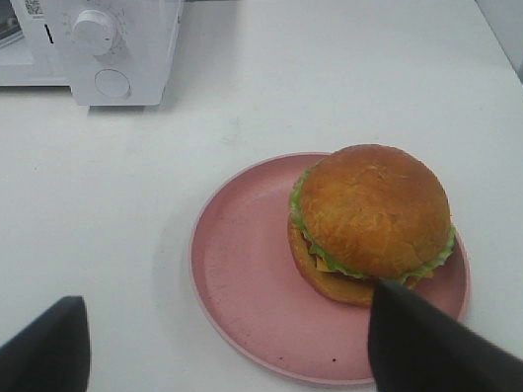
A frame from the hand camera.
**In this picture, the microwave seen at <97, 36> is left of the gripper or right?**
My answer: left.

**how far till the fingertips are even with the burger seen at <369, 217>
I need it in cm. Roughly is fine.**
It's 19 cm.

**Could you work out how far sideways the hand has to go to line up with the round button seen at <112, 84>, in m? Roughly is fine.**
0.10 m left, approximately.

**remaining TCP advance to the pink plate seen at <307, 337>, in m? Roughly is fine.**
Something like 0.21 m.

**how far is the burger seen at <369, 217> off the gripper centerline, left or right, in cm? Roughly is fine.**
10 cm right.

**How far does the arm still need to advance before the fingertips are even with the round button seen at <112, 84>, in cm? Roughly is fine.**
Roughly 42 cm.

